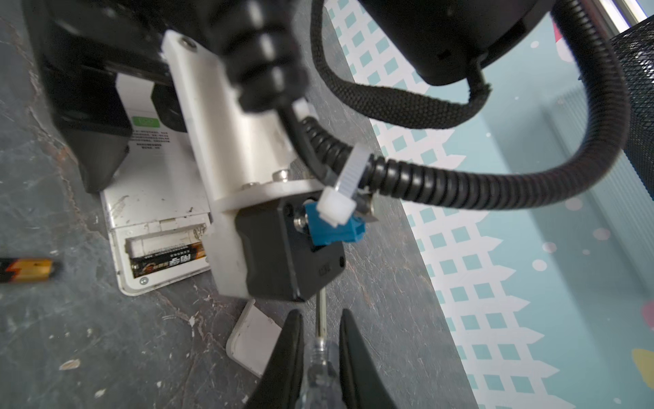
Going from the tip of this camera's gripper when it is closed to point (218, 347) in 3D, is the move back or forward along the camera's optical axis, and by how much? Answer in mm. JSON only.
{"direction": "forward", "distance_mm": 63}

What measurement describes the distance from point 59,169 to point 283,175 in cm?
14.6

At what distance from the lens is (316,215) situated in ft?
0.240

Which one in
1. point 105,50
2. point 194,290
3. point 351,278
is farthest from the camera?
point 351,278

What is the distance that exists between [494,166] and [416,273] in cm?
26.7

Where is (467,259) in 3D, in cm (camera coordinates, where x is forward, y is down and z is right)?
(51.4, 13.4, 32.8)

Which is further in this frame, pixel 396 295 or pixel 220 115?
pixel 396 295

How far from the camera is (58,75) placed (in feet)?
0.254

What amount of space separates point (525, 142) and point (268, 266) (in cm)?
57.4

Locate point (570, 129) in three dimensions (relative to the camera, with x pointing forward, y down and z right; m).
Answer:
(0.415, -0.112, 0.451)

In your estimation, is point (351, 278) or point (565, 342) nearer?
point (351, 278)

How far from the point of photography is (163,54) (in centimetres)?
7.8

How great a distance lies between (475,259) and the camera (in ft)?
1.662

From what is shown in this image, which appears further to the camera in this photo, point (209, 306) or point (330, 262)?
point (209, 306)

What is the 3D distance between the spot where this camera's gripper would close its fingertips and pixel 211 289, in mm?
109

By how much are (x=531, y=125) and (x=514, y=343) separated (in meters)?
0.414

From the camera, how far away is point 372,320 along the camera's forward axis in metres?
0.302

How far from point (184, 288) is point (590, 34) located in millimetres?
222

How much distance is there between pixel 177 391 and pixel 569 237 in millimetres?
614

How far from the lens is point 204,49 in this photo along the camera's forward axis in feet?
0.276

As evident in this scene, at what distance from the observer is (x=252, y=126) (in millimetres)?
85

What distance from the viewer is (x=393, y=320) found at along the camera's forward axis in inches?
13.52

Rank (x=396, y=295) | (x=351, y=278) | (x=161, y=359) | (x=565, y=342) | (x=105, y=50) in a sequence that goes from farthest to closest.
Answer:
(x=565, y=342)
(x=396, y=295)
(x=351, y=278)
(x=161, y=359)
(x=105, y=50)

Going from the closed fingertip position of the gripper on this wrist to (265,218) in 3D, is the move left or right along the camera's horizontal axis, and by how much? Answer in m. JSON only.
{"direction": "left", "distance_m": 0.016}

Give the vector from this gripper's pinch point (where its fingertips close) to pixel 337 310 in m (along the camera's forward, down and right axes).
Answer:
(0.164, 0.071, 0.018)

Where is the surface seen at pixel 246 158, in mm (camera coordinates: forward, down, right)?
(86, -13, -28)

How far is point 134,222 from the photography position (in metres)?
0.133
